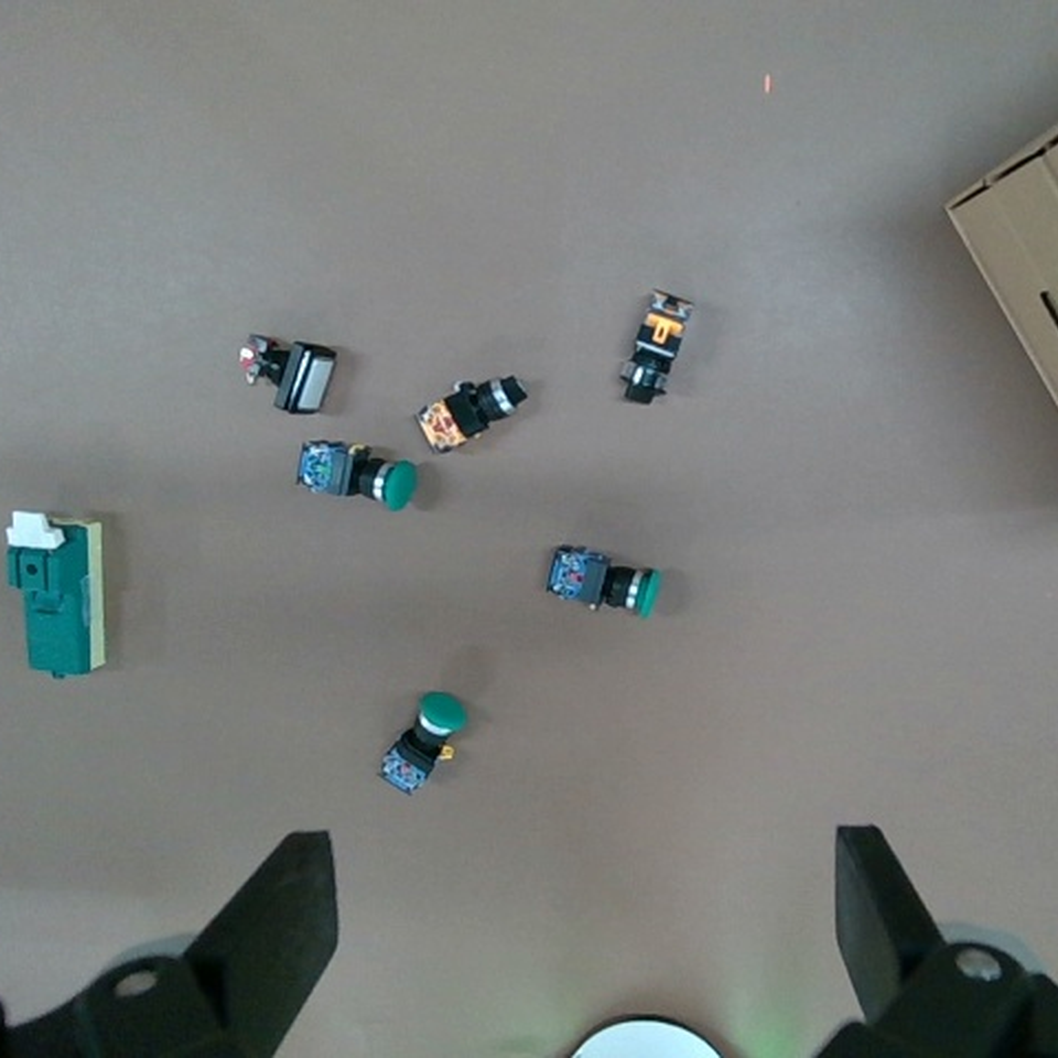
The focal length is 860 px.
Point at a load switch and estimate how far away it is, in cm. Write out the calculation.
Pixel: (58, 596)
Edge pixels: (56, 521), (56, 675)
Apparent span = 675 - 521 = 154 px
Real span ≈ 12.4 cm
Depth = focal length · real span / apparent span = 860 · 12.4 / 154 = 69.2 cm
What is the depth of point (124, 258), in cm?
62.9
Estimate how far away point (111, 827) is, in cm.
72.5
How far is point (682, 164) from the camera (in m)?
0.587
